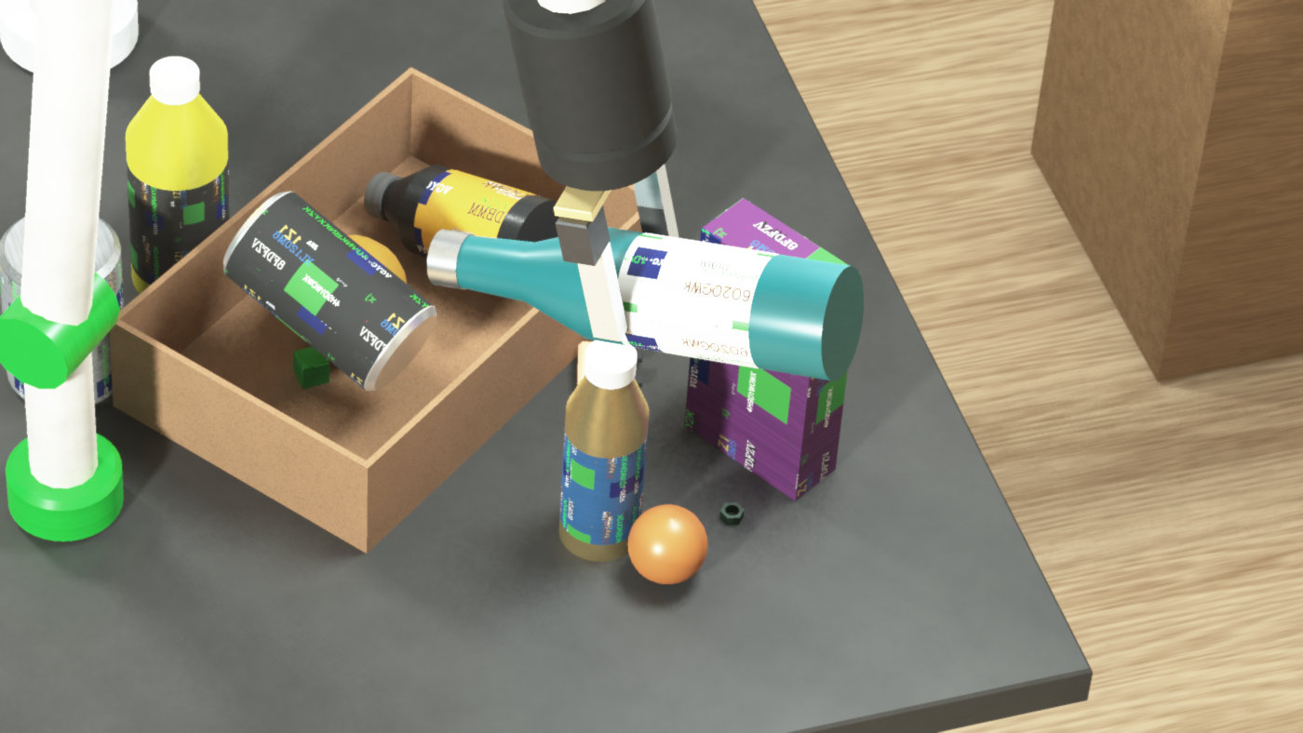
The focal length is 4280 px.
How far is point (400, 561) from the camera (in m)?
2.583
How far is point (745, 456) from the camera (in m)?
2.646
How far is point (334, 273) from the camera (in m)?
2.586
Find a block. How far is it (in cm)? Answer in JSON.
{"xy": [311, 367], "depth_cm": 266.6}
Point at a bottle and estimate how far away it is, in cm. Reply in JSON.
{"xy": [174, 171], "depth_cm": 264.1}
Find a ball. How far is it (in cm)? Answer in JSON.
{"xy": [667, 544], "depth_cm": 254.8}
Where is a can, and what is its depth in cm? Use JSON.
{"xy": [329, 290], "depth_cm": 258.3}
